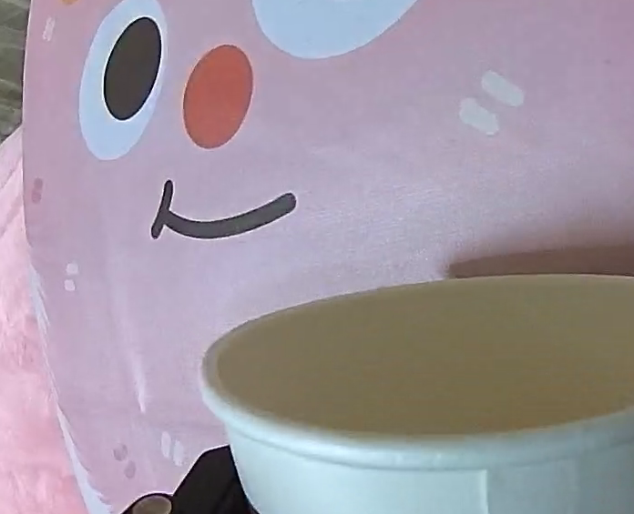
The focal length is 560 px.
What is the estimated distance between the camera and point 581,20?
4.64 inches

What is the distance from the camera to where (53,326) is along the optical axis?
282 millimetres

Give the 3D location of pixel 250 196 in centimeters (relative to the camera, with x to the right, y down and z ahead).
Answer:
(-2.2, -2.0, 18.3)

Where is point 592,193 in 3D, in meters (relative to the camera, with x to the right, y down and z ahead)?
(0.064, -0.015, 0.119)

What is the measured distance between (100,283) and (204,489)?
0.175m

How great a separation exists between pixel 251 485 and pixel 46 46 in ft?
0.978

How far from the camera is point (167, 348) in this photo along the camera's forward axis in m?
0.217

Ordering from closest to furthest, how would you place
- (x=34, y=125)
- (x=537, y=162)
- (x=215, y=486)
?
1. (x=215, y=486)
2. (x=537, y=162)
3. (x=34, y=125)

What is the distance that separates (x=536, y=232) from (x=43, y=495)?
2.467 ft

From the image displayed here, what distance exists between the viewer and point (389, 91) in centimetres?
15.1

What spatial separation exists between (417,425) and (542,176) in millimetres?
88

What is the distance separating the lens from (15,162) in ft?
1.944

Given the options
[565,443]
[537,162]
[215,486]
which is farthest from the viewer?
[537,162]

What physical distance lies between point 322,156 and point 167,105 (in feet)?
0.267

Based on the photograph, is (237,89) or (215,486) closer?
(215,486)

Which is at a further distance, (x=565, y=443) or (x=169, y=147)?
(x=169, y=147)

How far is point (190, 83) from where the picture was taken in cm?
20.1

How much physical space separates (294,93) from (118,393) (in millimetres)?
159

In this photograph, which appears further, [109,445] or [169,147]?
[109,445]

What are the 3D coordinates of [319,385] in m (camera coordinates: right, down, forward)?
(0.000, 0.018, 0.079)

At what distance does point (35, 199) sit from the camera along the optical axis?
289 millimetres

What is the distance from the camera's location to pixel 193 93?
20.0 cm

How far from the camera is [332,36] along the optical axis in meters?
0.162
